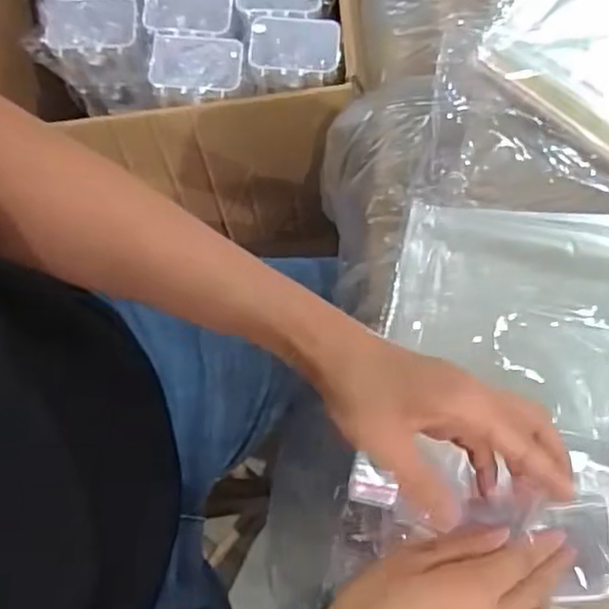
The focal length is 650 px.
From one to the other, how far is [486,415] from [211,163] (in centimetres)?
47.8

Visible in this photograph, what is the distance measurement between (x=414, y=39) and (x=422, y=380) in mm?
422

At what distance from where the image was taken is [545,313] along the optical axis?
1.599ft

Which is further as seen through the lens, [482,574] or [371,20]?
[371,20]

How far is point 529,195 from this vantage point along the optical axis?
52.6cm

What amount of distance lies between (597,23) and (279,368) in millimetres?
410

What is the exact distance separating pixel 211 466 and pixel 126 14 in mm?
493

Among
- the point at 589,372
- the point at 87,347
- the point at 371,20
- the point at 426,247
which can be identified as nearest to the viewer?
the point at 87,347

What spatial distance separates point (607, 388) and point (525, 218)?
0.496ft

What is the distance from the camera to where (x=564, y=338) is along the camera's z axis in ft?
1.578

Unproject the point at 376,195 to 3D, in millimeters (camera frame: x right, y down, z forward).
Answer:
(61, -91, 545)

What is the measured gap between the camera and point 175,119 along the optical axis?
66.2cm

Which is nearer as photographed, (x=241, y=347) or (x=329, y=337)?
(x=329, y=337)

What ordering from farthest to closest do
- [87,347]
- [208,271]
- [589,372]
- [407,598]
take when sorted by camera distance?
[589,372] → [87,347] → [208,271] → [407,598]

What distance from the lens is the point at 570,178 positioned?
52.3 cm

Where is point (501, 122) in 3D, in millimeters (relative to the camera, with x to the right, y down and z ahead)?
(169, -155, 546)

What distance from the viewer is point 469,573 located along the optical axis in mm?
302

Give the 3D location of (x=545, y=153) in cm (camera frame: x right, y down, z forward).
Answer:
(20.4, -12.8, 53.5)

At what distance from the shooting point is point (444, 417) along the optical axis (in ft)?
1.002

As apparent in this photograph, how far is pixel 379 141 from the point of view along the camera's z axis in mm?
561

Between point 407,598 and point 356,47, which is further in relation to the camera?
point 356,47

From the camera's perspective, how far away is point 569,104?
21.03 inches

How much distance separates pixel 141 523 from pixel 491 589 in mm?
208
